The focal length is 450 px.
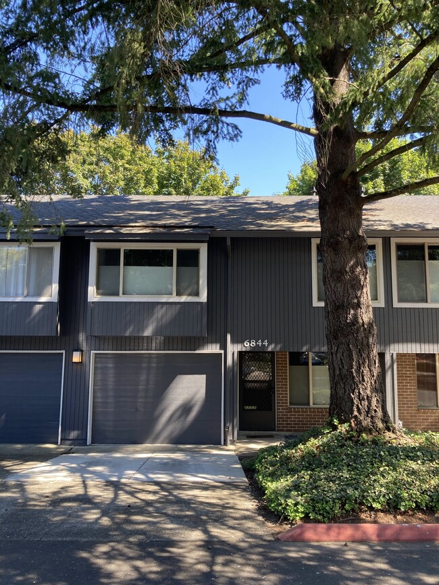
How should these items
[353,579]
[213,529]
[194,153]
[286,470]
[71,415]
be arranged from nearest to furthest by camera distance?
[353,579]
[213,529]
[286,470]
[194,153]
[71,415]

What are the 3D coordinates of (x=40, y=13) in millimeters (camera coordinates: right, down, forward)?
(-2569, -4012, 6480)

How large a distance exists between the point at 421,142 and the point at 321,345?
5315 millimetres

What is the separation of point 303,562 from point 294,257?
24.7 ft

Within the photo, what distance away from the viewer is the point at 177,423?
419 inches

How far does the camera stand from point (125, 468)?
8.34 metres

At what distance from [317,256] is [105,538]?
26.0 ft

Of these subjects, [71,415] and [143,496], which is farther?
[71,415]

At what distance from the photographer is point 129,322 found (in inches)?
409

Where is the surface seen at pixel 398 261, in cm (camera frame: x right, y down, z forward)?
(437, -76, 1102)

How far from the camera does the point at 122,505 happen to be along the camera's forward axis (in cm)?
622

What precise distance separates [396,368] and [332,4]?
825 cm

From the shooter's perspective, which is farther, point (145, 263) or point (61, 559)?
point (145, 263)

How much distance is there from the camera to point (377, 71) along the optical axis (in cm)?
656

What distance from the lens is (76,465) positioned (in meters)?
8.62

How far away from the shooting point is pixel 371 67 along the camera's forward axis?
6594mm

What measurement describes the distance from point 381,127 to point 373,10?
170cm

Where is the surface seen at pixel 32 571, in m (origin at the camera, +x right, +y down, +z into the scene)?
(-1.78, 2.66, 4.29)

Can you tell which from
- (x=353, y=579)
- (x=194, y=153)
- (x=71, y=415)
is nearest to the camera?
(x=353, y=579)

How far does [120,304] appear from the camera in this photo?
34.2 ft

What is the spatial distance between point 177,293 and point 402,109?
609 cm

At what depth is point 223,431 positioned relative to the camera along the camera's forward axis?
10500mm
